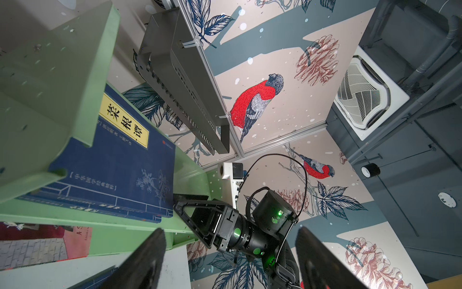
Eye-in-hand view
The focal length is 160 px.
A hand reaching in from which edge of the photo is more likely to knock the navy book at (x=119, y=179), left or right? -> Left.
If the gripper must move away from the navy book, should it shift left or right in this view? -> Right.
